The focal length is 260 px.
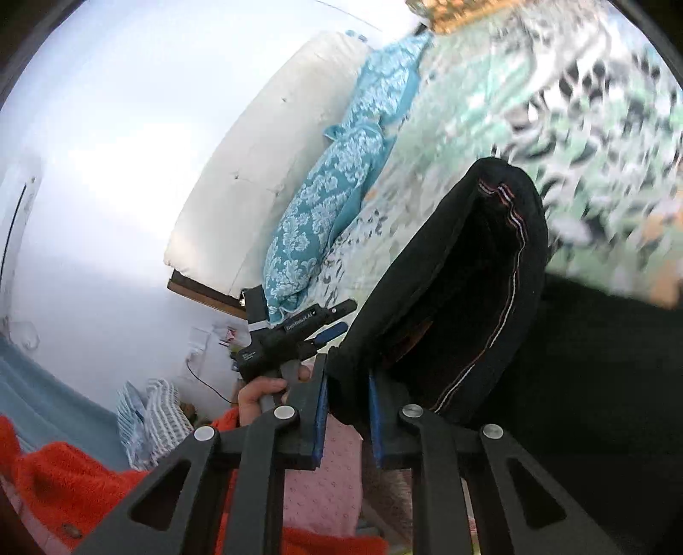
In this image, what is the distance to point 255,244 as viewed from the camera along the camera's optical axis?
929 millimetres

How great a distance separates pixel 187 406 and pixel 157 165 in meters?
1.100

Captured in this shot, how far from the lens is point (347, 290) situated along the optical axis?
0.580 metres

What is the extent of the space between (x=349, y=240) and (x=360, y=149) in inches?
12.17

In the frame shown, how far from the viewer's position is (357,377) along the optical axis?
3.76 inches

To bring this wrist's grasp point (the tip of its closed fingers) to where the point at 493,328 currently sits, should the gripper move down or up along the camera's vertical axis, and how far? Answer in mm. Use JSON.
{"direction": "up", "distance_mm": 20}

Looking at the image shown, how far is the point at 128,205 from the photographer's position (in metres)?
0.825

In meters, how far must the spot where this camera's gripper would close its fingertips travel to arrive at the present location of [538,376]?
0.153

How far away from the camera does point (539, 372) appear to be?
0.156 meters

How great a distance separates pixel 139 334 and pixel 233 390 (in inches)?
20.74

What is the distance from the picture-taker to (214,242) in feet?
2.935

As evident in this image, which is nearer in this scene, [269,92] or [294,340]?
[294,340]

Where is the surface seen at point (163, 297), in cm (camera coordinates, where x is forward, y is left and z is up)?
(95.4, 79.7, -1.6)

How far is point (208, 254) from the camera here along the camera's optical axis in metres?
0.898

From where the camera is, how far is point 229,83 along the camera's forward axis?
915mm

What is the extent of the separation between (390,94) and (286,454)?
1.027m

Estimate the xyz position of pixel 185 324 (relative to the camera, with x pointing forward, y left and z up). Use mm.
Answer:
(1008, 711, -136)

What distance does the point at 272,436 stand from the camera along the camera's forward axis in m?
0.061

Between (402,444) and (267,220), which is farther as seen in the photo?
(267,220)

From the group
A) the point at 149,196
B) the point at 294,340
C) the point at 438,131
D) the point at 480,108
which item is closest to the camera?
the point at 294,340

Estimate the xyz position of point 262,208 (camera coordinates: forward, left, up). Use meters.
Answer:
(0.918, 0.311, 0.318)

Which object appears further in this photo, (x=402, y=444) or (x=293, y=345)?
(x=293, y=345)

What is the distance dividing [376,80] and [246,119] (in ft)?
1.841

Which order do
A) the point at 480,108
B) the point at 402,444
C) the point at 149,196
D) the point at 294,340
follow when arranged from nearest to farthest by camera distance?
the point at 402,444 → the point at 294,340 → the point at 480,108 → the point at 149,196

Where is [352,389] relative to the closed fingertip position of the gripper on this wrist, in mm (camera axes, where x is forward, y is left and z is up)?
(-33, -2, 0)

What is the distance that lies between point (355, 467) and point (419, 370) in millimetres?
350

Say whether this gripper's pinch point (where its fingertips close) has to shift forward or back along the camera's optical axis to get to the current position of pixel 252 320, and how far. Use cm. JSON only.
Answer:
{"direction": "forward", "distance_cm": 19.0}
